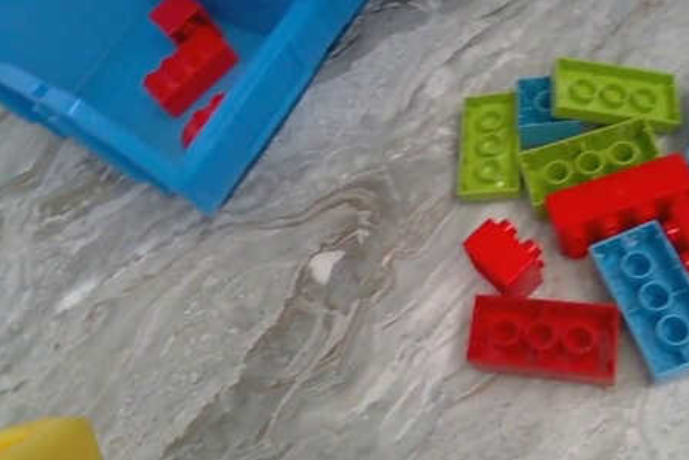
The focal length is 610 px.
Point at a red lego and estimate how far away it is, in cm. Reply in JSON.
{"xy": [559, 339], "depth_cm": 26.7}
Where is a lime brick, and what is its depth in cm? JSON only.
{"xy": [593, 92], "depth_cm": 30.8}
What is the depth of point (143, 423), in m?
0.339
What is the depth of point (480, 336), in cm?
27.7
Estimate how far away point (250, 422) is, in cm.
31.8
